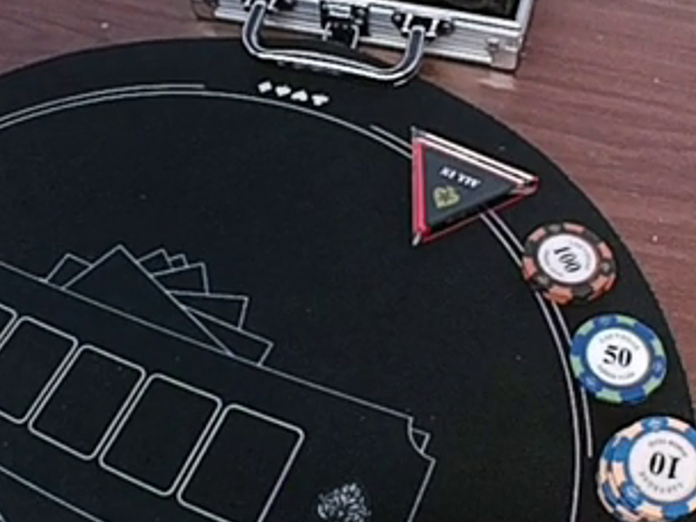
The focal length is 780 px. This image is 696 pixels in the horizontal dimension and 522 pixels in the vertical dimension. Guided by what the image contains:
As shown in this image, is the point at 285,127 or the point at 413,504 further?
the point at 285,127

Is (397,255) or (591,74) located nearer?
(397,255)

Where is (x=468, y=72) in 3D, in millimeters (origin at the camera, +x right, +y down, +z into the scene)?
(69, -106, 429)

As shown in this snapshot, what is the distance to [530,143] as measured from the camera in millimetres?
387

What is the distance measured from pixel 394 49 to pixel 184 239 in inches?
6.86

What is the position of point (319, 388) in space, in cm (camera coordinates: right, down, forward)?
(-1.1, 5.0, 30.6)

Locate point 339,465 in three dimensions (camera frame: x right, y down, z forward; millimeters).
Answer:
(-2, 77, 285)

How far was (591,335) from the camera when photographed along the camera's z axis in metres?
0.306

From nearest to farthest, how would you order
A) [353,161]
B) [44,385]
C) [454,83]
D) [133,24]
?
[44,385]
[353,161]
[454,83]
[133,24]

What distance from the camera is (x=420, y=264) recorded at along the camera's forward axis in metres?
0.342

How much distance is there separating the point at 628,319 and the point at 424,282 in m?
0.089

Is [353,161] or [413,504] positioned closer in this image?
[413,504]

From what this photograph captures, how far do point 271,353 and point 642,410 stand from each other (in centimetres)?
15.2

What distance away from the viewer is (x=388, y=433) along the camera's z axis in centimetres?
29.3

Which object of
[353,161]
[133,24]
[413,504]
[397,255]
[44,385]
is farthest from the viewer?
[133,24]

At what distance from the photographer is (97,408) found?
30.0cm

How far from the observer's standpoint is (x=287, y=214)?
0.362 m

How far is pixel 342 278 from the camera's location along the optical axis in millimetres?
339

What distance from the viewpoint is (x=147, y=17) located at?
0.473 meters

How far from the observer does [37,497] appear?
0.275 metres

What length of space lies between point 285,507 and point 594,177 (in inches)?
8.63

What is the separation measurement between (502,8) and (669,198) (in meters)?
0.145

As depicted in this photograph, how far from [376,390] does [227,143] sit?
0.526 ft
